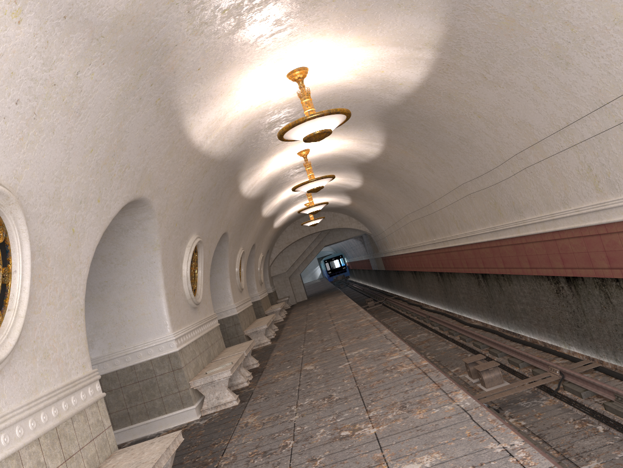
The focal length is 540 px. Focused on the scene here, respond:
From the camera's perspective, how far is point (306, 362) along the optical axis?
919cm

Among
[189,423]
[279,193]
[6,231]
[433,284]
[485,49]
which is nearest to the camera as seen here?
[6,231]

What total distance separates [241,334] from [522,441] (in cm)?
1044

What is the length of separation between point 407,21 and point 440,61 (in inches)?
39.5

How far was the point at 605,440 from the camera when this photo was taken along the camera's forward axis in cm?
567

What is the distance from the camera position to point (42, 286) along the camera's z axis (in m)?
4.14

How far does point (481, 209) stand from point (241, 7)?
22.3 feet

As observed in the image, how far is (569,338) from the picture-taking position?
28.0 feet

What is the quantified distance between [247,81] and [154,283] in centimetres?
305

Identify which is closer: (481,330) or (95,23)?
(95,23)

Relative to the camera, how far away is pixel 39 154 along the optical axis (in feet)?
12.5

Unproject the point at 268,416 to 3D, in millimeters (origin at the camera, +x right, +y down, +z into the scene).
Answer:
(-505, 2145, 6352)

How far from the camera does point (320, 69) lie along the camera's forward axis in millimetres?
7234

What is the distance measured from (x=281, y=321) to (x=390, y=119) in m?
11.4

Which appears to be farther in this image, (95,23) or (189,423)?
(189,423)

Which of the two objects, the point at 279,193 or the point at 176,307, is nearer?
the point at 176,307

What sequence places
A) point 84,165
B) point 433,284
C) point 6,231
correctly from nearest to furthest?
point 6,231
point 84,165
point 433,284

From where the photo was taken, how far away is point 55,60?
11.6ft

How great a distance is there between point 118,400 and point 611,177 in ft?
22.3

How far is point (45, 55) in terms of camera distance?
3.41 meters

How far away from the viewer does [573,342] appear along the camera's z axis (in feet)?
27.7

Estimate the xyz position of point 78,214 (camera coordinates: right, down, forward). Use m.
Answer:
(-2.01, -0.17, 4.66)

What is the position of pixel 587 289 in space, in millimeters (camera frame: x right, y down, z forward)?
(3829, 764, 7488)
